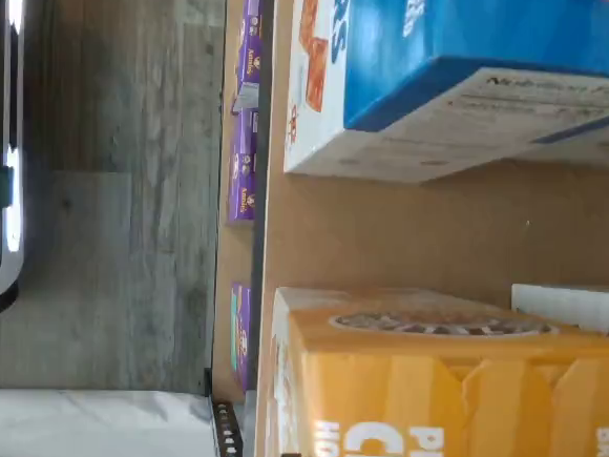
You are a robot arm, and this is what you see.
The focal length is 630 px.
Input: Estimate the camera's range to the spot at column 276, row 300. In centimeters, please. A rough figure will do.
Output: I'd say 31 centimeters.
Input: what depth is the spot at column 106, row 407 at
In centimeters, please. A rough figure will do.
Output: The camera is 94 centimeters from the spot at column 106, row 407.
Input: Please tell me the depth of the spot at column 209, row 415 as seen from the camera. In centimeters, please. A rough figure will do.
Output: Close to 95 centimeters.
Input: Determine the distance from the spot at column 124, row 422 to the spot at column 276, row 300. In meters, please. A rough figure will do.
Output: It comes to 0.72 meters.
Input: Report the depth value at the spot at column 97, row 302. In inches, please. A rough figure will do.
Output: About 40 inches from the camera.
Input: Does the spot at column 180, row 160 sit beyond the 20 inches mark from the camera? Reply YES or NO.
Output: YES
